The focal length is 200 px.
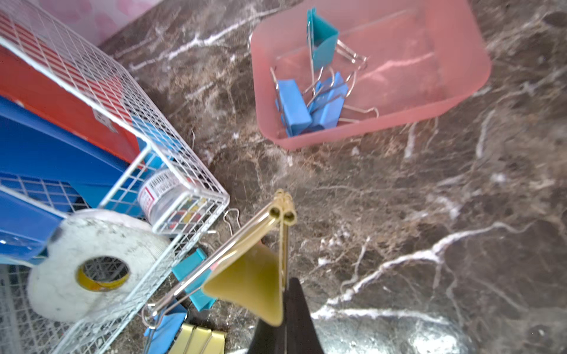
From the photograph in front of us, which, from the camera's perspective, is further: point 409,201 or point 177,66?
point 177,66

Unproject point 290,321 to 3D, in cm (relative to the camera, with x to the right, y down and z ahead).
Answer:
(0.3, 4.6, 6.9)

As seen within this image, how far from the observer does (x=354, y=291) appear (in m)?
0.177

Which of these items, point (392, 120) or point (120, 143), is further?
point (120, 143)

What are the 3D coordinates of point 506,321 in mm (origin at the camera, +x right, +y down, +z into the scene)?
(166, 99, 145)

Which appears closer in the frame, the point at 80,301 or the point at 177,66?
the point at 80,301

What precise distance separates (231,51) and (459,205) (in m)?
0.305

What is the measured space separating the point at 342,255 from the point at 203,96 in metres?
0.252

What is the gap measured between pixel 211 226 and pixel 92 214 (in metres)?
0.105

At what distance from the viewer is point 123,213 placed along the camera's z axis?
19.9cm

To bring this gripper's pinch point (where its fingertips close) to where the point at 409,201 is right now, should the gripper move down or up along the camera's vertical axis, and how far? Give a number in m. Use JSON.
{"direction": "up", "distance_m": 0.031}

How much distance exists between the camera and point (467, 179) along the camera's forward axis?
0.168 meters

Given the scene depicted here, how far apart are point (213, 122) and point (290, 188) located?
13.5cm

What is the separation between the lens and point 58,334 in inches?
7.37

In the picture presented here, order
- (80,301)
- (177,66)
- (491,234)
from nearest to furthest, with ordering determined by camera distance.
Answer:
(491,234) < (80,301) < (177,66)

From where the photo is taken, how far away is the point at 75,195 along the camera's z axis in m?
0.201

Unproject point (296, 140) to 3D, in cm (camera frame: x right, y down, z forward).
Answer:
(1.4, -3.2, 18.7)

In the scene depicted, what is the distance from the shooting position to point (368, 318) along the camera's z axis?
0.170 metres

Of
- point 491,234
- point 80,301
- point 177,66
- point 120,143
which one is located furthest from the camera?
point 177,66

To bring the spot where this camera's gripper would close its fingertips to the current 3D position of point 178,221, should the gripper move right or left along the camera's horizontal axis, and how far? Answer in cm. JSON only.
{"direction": "left", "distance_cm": 9.5}

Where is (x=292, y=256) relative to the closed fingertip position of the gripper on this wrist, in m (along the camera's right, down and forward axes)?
(0.011, 0.023, 0.103)

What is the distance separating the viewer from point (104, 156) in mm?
218

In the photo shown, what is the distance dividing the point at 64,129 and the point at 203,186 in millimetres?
135

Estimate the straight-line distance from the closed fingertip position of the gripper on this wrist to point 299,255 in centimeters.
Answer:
10.5

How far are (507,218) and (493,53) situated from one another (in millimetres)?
138

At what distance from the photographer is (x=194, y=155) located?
0.249 meters

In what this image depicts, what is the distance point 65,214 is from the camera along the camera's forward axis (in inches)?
7.00
